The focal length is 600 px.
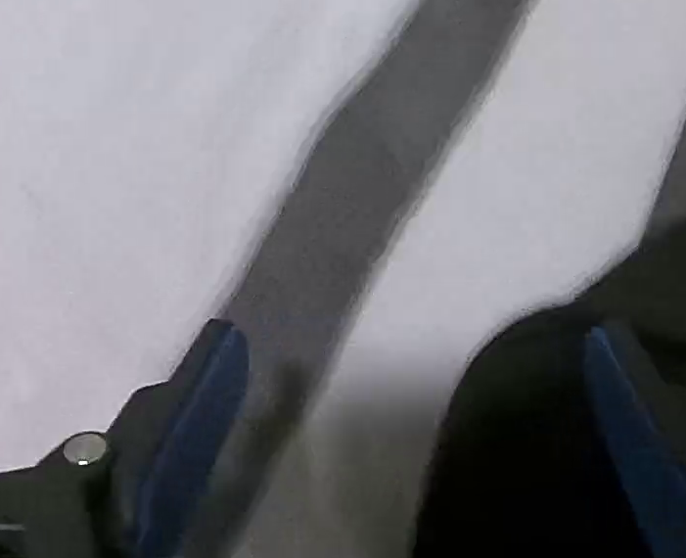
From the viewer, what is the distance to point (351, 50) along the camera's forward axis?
174 millimetres

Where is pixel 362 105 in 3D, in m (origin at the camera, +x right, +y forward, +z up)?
(0.005, 0.168, 0.049)

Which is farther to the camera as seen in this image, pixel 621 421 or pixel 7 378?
pixel 7 378

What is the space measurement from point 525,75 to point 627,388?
98mm

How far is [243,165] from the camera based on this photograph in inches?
6.83

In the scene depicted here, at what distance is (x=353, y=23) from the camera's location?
177 millimetres

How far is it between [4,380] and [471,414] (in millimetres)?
149

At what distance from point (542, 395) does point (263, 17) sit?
0.15 meters

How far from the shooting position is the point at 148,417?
0.10 meters

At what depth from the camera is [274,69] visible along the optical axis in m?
0.18

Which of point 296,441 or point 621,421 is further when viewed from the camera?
point 296,441

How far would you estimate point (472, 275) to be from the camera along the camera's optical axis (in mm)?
147

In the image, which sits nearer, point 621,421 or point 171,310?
point 621,421

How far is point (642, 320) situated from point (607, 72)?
0.07 meters

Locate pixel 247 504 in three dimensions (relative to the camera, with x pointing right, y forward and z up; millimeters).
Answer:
(-26, 148, -59)

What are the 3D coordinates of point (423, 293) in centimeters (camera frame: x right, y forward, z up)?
(2.0, 14.9, -0.4)

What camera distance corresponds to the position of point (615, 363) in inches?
4.02

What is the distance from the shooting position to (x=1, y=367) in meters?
0.18

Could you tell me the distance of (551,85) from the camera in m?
0.15

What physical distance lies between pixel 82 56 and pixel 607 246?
19.7 centimetres

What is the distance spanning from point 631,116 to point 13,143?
21.6 centimetres
